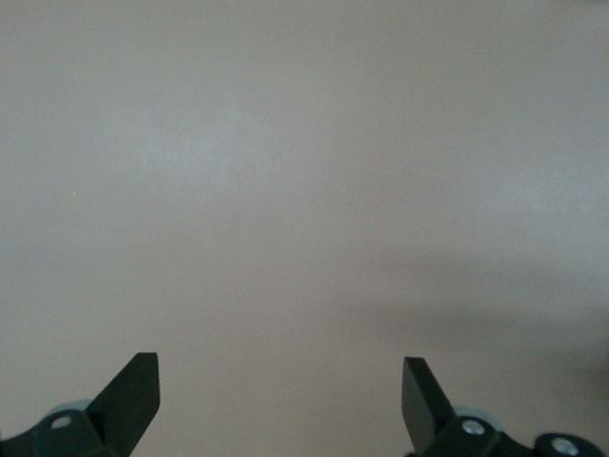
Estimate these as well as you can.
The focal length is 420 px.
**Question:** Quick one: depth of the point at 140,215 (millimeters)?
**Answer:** approximately 633 millimeters

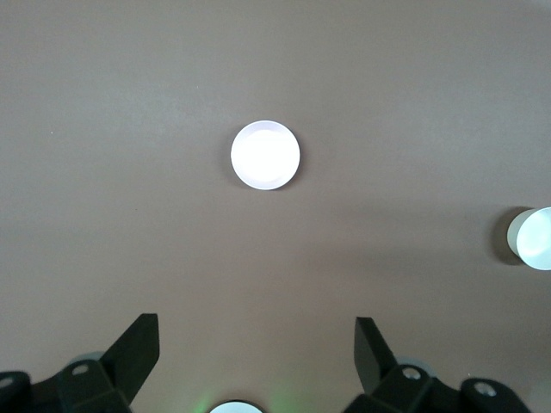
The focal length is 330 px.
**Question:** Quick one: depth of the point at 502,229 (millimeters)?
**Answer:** approximately 648 millimeters

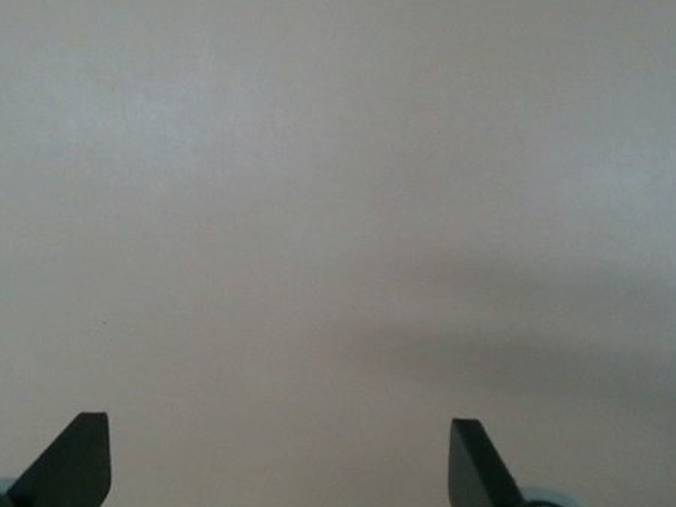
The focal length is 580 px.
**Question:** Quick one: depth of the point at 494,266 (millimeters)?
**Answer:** approximately 602 millimeters

